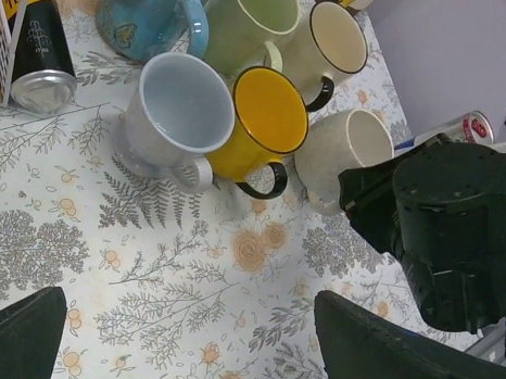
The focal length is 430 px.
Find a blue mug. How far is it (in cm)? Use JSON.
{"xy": [143, 17], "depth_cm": 37.5}
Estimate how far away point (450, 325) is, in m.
0.28
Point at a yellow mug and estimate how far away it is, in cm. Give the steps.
Location: (272, 126)
Edges: (239, 186), (283, 77)
Size in pixels = sqrt((283 - 239)^2 + (186 - 77)^2) = 118 px
Real size: about 11.5 cm
Distance from the camera = focal length * real size / size in pixels = 430 * 11.5 / 118 = 41.9 cm
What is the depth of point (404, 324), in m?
0.56
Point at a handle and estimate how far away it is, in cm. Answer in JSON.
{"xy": [325, 96], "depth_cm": 45.7}
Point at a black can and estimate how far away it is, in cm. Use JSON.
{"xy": [45, 85], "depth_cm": 33.6}
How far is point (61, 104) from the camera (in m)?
0.37
